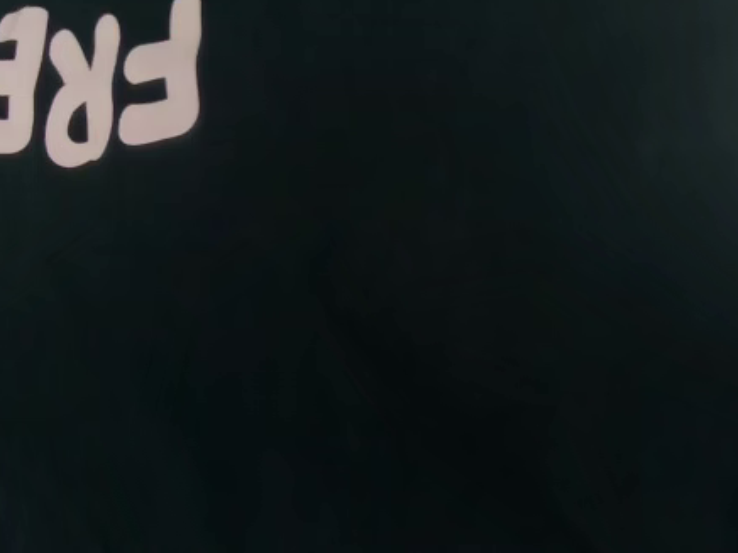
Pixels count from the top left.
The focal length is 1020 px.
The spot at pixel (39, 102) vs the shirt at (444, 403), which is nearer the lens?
the shirt at (444, 403)
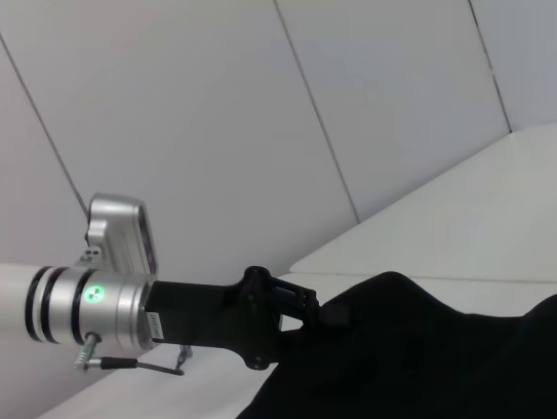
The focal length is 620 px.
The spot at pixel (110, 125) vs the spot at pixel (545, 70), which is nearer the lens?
the spot at pixel (110, 125)
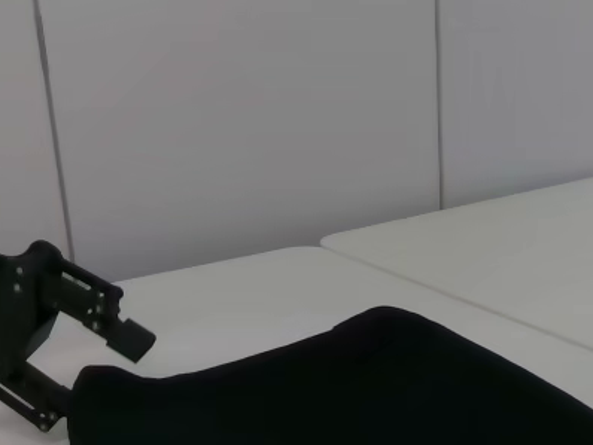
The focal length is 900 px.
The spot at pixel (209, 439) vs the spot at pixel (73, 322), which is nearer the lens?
the spot at pixel (209, 439)
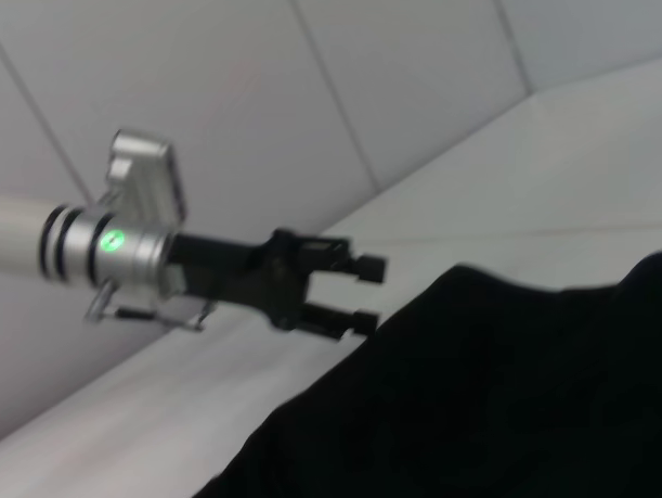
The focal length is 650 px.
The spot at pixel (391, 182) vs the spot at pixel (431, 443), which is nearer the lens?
the spot at pixel (431, 443)
